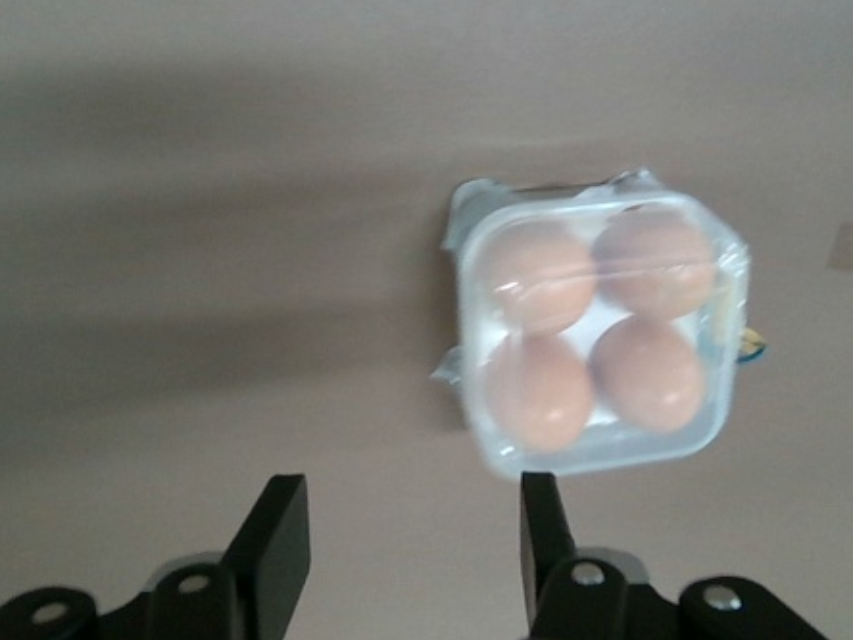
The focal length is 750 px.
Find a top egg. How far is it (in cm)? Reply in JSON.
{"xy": [538, 271], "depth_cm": 25.4}
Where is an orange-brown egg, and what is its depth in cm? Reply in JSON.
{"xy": [644, 366], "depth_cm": 28.3}
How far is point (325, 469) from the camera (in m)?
0.324
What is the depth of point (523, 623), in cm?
37.2
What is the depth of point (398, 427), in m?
0.325
